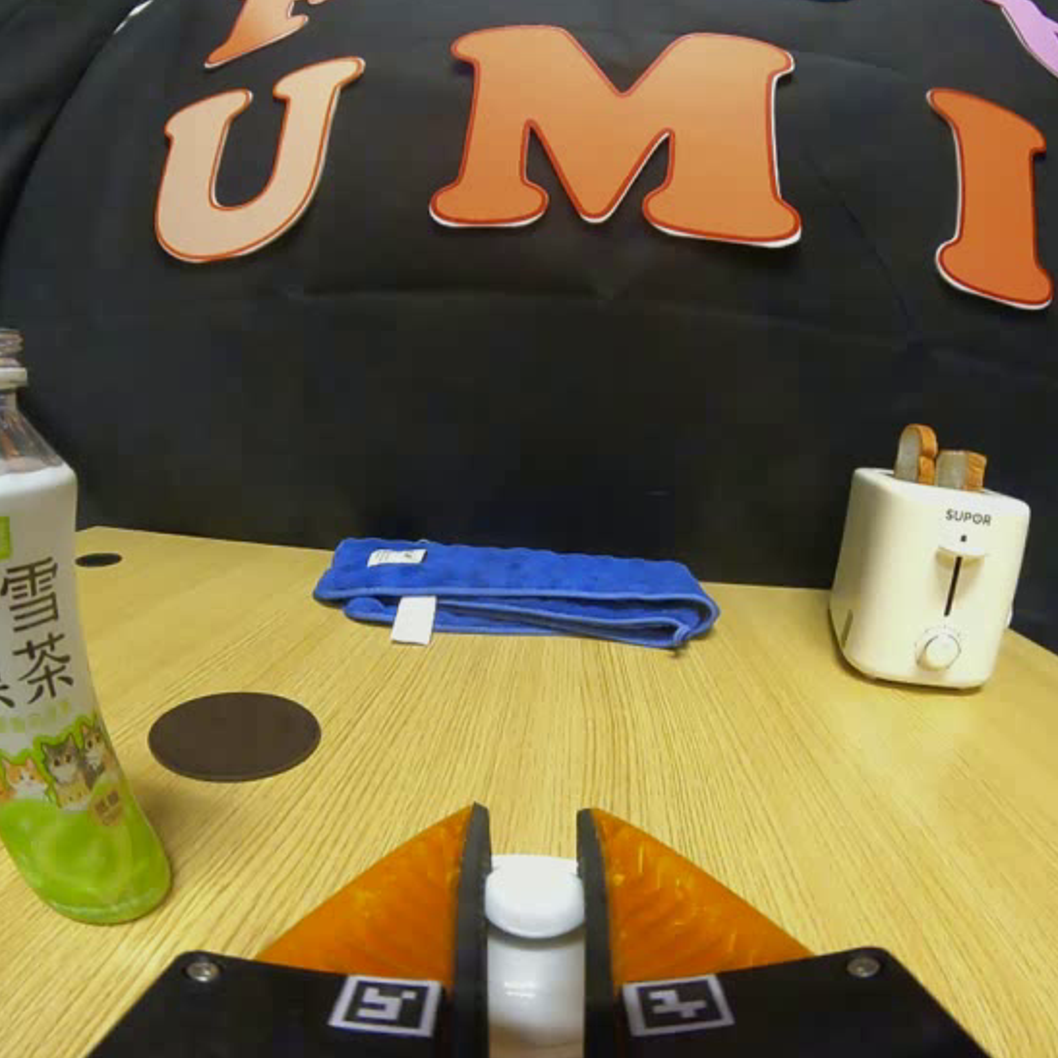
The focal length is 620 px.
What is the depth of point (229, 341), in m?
0.626
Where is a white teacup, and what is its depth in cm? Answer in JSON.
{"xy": [532, 1016], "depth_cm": 7.5}
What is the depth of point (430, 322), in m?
0.613
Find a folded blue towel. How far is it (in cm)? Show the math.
Pixel: (513, 590)
Endpoints: (318, 585), (718, 612)
Size in the image = sqrt((718 - 318)^2 + (612 - 585)^2) = 401 px
True size: about 35.4 cm
Depth = focal length * true size / size in the image = 620 * 35.4 / 401 = 54.7 cm
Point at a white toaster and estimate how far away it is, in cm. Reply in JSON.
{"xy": [929, 579], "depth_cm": 37.5}
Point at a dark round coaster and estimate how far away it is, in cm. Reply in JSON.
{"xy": [233, 734], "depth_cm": 29.7}
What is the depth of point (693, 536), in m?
0.641
